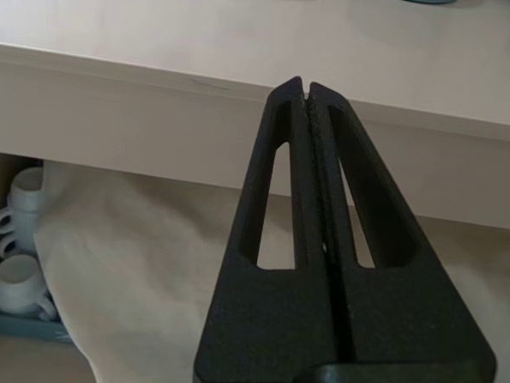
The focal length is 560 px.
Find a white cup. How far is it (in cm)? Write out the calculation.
Location: (19, 298)
Edge pixels: (7, 259), (27, 316)
Span in pixels = sqrt((27 - 7)^2 + (316 - 259)^2) = 60 px
Actual span: about 7.9 cm
Depth = focal length * actual span / span in pixels = 560 * 7.9 / 60 = 73.7 cm
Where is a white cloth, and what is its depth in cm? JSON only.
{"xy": [133, 229], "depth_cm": 68.8}
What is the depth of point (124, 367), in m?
0.676
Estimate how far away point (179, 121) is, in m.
0.420
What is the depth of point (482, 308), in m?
0.660
